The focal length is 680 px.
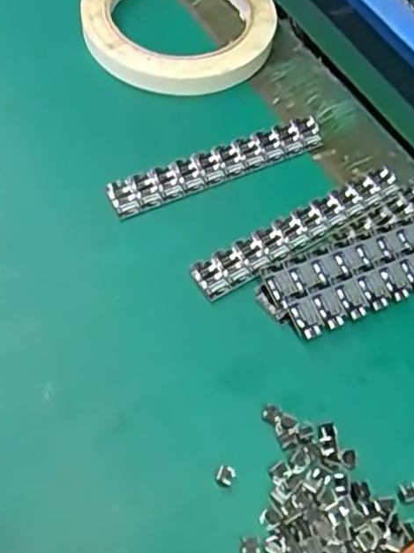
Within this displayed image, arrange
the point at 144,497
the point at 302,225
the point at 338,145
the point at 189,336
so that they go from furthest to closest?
the point at 338,145, the point at 302,225, the point at 189,336, the point at 144,497

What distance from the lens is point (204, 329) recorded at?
0.921 ft

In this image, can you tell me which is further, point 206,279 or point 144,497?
point 206,279

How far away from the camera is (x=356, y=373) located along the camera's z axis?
0.27 m

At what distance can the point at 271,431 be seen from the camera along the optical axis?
26.0 centimetres

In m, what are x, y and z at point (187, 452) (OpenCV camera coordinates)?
(-0.007, 0.065, 0.256)

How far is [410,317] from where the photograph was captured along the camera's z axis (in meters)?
0.29

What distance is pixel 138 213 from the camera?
0.31 m

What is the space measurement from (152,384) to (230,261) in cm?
6.4

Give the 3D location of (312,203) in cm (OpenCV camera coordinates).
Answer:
(4.9, -3.4, 31.4)

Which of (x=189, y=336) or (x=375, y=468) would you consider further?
(x=189, y=336)

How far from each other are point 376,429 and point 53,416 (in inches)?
4.84

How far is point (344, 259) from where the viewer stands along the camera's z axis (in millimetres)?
290

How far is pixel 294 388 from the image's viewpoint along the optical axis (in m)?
0.27

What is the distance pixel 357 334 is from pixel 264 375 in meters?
0.04

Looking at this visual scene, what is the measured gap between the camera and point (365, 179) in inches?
12.68

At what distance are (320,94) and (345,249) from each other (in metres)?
0.10

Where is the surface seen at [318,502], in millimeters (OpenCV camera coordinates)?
(39, 79, 243)

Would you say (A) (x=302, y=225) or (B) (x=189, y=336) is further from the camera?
(A) (x=302, y=225)

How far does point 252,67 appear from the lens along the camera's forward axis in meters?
0.35

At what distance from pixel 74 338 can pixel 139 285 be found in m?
0.04

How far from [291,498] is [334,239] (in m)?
0.11

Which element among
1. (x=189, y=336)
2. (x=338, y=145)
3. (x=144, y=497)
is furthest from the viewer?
(x=338, y=145)
